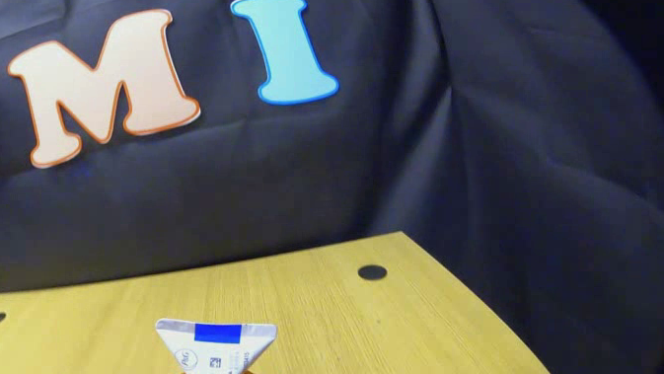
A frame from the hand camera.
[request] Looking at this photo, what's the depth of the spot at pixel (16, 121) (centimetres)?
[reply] Looks like 37.7 cm.
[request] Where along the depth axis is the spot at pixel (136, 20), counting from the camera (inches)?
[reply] 18.2 in or so.
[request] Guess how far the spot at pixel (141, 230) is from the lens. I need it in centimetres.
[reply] It's about 53.8 cm away.
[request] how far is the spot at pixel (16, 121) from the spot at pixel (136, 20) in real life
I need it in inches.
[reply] Around 13.2 in.
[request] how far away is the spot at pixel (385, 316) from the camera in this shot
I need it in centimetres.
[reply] Roughly 41.6 cm.
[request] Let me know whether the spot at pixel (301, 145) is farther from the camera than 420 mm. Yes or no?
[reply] Yes
